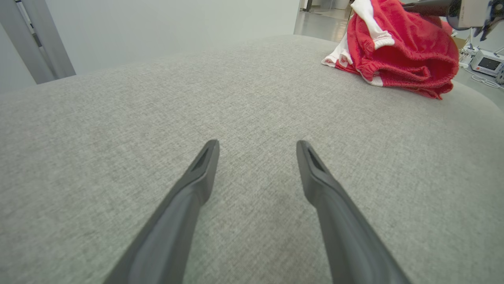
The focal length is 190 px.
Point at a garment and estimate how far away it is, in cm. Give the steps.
Location: (401, 47)
Endpoints: (347, 26), (456, 73)
Apparent span = √((456 − 347)² + (73 − 26)²) = 119 px
Physical span ≈ 14.4 cm
Distance from the camera = focal length × physical span ÷ apparent span = 190 × 14.4 ÷ 119 = 23.0 cm
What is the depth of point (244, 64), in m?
0.248
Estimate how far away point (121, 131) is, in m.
0.127
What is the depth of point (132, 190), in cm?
9.4
